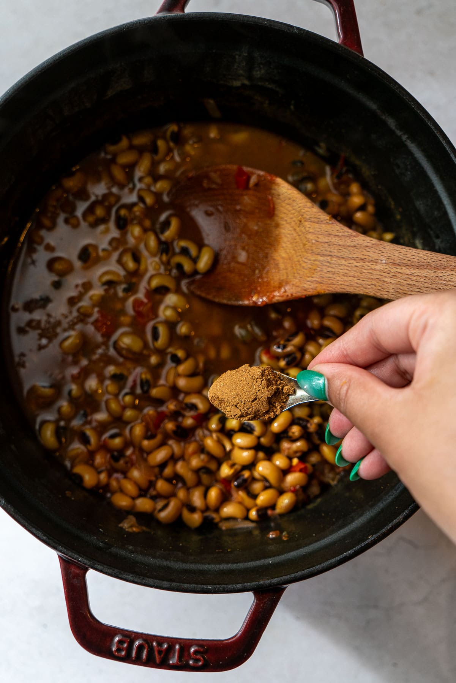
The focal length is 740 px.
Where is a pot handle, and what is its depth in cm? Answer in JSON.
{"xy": [161, 645], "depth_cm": 35.0}
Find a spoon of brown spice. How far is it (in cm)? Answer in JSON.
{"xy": [256, 393], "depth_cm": 32.7}
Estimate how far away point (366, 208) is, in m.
0.444
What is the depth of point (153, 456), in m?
0.417
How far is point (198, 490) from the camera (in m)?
0.421
